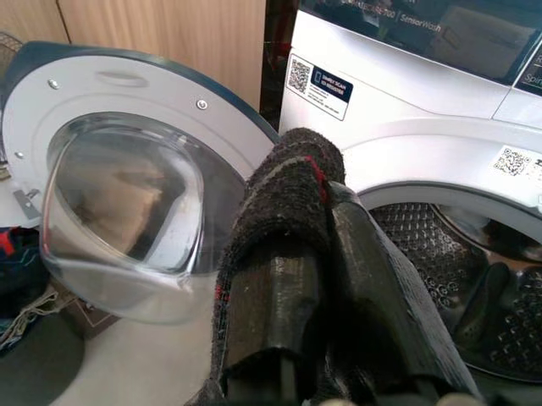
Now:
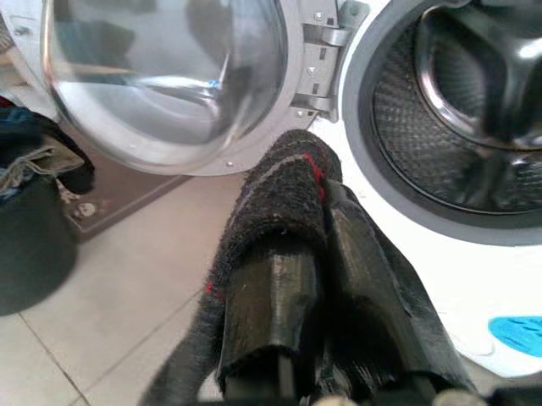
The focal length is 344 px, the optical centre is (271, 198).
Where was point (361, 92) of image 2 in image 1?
hidden
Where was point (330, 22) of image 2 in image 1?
hidden
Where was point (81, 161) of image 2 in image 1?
hidden
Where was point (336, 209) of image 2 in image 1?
on the gripper
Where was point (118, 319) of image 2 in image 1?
out of view
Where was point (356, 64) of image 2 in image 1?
hidden
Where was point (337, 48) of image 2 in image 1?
hidden
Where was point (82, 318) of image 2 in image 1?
out of view
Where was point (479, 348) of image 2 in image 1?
out of view
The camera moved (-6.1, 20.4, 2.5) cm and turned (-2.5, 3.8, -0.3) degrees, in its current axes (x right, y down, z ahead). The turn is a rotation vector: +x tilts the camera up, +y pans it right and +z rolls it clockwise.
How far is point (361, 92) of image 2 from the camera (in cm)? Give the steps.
Same point in image 1: hidden, so can't triangulate
Estimated depth ≈ 47.5 cm
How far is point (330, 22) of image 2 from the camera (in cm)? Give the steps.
Same point in image 1: hidden, so can't triangulate
Estimated depth ≈ 41.5 cm
